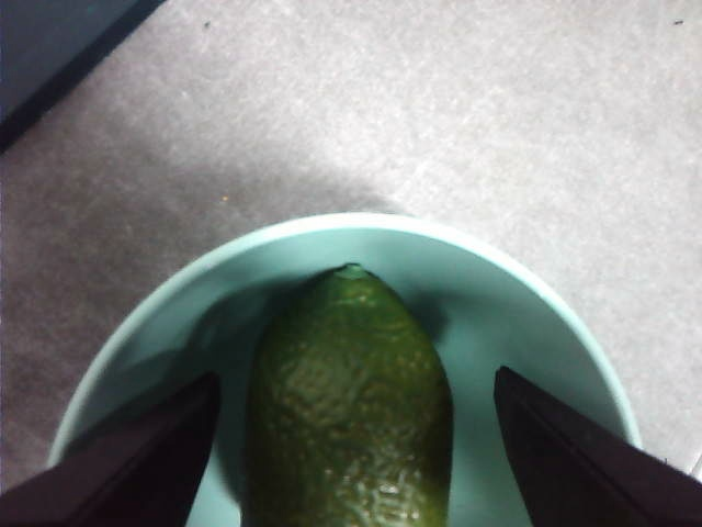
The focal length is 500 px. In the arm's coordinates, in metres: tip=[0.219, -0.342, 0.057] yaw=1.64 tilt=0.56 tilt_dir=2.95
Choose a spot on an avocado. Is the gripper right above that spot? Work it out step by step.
Avocado: at (349, 408)
Going straight down, the gripper lands at: (363, 384)
Gap right in the image ~ -0.006 m
Gap up in the image ~ -0.004 m
Image right, in the arm's axes = (cos(yaw), sin(yaw)) = (cos(1.64), sin(1.64)) = (-0.069, 0.998)
Image up, in the arm's axes = (-sin(yaw), cos(yaw)) = (-0.998, -0.069)
Move = gap right * image right + gap up * image up = -0.006 * (-0.069, 0.998) + (-0.004) * (-0.998, -0.069) = (0.004, -0.006) m
New position = tip + move = (0.219, -0.342) + (0.004, -0.006) = (0.223, -0.348) m
Distance to move = sqrt(0.004**2 + (-0.006)**2) = 0.007 m
Lined up (within 0.02 m)? 0.007 < 0.02, so yes
